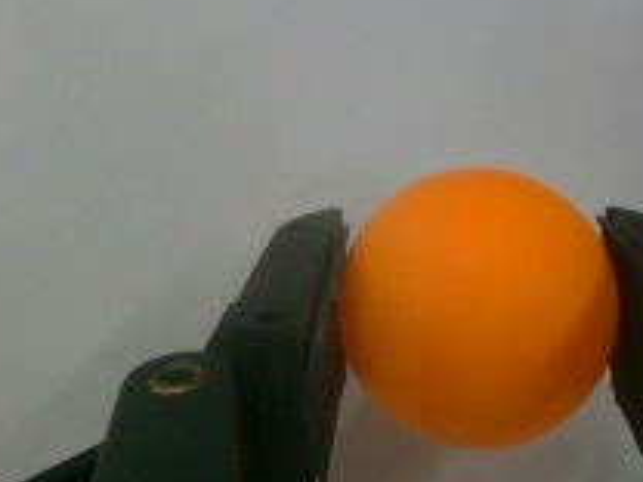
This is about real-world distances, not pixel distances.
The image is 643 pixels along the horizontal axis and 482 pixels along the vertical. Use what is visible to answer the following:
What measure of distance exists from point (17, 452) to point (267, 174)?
0.242 ft

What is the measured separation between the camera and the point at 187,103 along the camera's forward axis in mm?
168

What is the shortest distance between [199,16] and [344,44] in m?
0.04

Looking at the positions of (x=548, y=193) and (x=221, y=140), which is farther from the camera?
(x=221, y=140)

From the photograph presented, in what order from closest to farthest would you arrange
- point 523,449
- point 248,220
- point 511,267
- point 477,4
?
1. point 511,267
2. point 523,449
3. point 248,220
4. point 477,4

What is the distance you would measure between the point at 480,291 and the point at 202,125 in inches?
4.33

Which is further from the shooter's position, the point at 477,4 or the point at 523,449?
the point at 477,4

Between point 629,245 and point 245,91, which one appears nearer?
point 629,245

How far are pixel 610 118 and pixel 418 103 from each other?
0.05 m

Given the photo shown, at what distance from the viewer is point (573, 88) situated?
180 mm

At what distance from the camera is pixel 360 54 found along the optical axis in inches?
7.17

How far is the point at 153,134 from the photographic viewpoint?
16.2cm

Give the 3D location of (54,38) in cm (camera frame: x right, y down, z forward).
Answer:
(-6.7, -5.1, 17.8)

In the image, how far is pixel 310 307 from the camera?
0.07m

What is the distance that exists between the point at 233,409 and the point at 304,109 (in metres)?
0.12

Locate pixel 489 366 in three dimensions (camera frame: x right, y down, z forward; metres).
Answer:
(0.018, 0.014, 0.071)

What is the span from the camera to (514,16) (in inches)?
7.72

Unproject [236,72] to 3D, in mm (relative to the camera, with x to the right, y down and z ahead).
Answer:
(-21, -43, 176)

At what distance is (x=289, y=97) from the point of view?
0.17 metres

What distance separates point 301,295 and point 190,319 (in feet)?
0.21

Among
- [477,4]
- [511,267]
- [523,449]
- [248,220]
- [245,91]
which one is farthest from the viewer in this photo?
[477,4]

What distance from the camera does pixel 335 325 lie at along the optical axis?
85mm

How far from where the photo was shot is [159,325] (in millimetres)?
136
